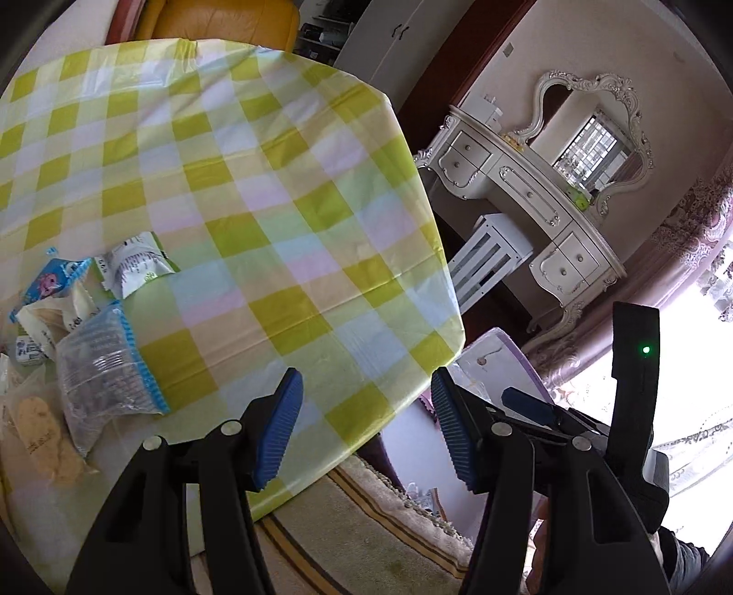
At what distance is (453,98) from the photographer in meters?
1.149

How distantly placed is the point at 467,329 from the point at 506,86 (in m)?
1.498

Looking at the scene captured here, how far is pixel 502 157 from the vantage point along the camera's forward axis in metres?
1.083

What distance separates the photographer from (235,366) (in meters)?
0.190

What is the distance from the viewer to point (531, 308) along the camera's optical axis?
166.3 centimetres

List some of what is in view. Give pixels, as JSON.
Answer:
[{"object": "blue-edged clear packet", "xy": [108, 371]}]

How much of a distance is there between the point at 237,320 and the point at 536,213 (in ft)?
4.328

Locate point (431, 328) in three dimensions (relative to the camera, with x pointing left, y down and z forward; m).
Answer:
(-0.072, 0.028, 0.314)

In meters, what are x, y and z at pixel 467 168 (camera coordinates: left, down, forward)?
(-0.485, -0.667, 1.206)

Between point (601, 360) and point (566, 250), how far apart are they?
52.4 cm

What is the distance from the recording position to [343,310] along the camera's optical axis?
270 mm

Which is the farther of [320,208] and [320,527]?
[320,208]

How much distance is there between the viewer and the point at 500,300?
1745 mm

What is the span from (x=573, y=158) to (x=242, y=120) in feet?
15.528

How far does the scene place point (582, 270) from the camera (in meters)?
1.010

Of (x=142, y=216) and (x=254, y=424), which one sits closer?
(x=254, y=424)

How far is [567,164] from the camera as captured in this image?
3149mm

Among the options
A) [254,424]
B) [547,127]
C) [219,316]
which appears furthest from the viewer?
[547,127]
